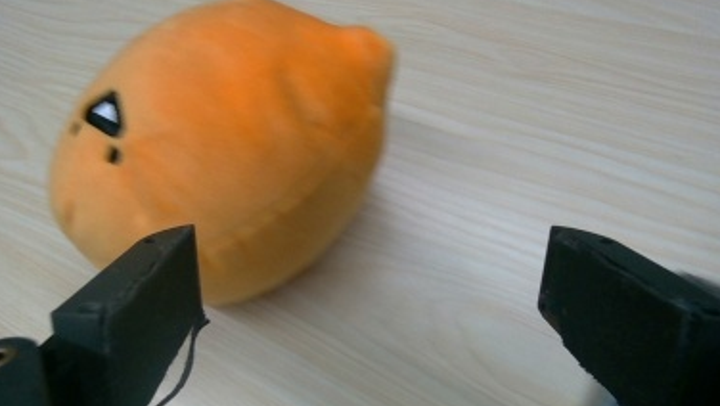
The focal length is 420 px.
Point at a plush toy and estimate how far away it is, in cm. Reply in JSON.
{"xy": [223, 138], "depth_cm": 13.1}
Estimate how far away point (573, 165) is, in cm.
22.0
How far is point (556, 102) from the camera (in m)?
0.241
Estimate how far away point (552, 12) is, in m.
0.275
